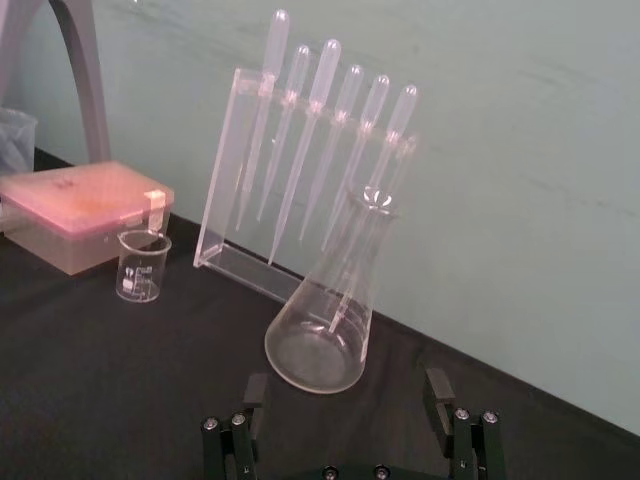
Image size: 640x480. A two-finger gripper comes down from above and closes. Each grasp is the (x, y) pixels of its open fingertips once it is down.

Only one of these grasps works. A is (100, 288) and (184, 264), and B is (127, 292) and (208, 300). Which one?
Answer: A

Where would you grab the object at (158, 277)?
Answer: [[100, 267], [179, 274]]

